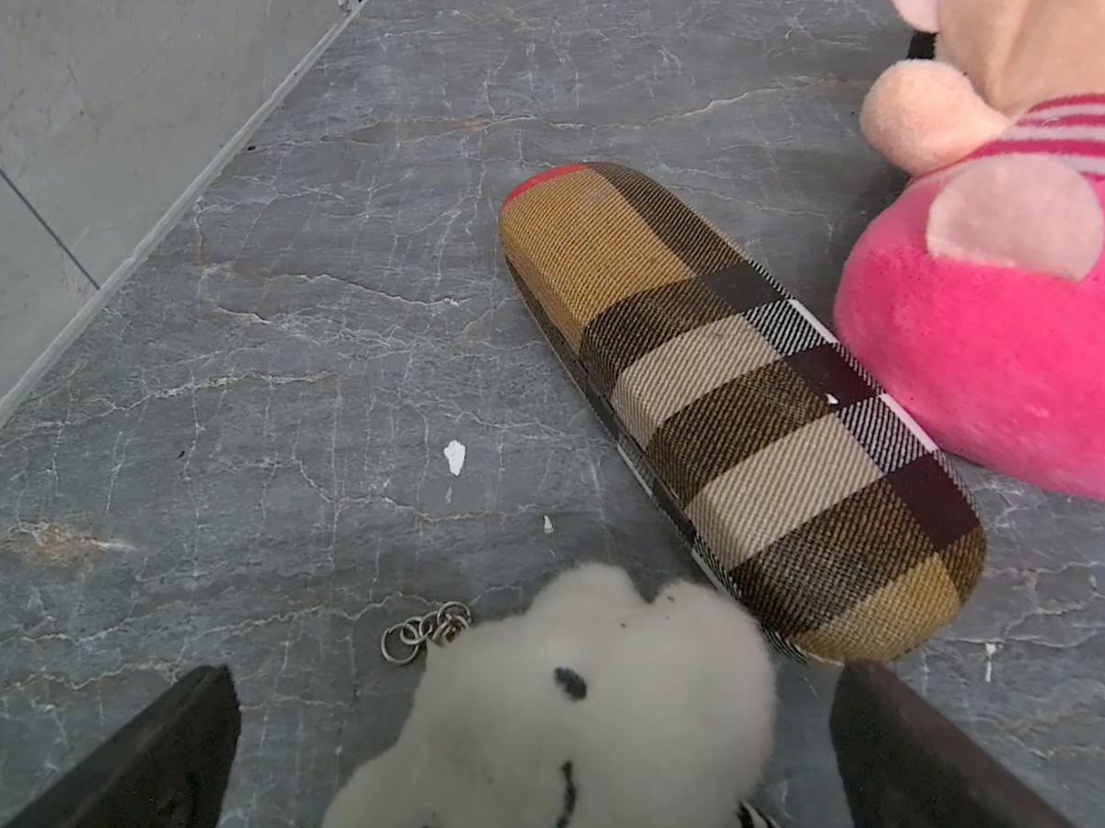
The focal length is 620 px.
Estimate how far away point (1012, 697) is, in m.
0.137
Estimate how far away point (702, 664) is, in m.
0.110
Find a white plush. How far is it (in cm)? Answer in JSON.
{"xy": [605, 696], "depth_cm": 10.6}
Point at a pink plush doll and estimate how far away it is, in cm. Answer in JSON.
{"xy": [1088, 300], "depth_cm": 12.2}
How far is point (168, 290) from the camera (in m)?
0.242
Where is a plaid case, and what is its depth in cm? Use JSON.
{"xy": [813, 498], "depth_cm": 13.0}
